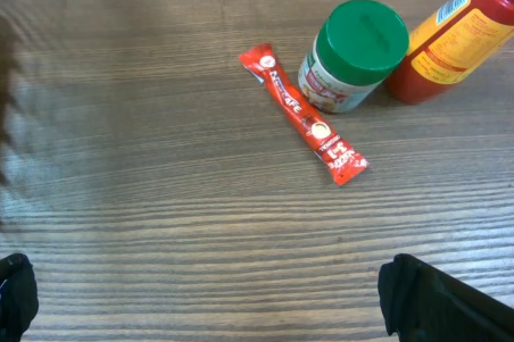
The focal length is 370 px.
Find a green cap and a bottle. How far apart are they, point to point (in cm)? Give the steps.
Green cap: at (363, 40), depth ~ 28.1 cm
Bottle: at (458, 38), depth ~ 27.8 cm
Gap in the image plane ~ 7.2 cm
Depth gap = 28.1 - 27.8 = 0.3 cm
Distance = sqrt(gap in the image plane**2 + depth gap**2) = sqrt(7.2**2 + 0.3**2) = 7.2 cm
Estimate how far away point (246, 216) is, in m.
0.32
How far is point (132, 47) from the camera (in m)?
0.37
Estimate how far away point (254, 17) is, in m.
0.38
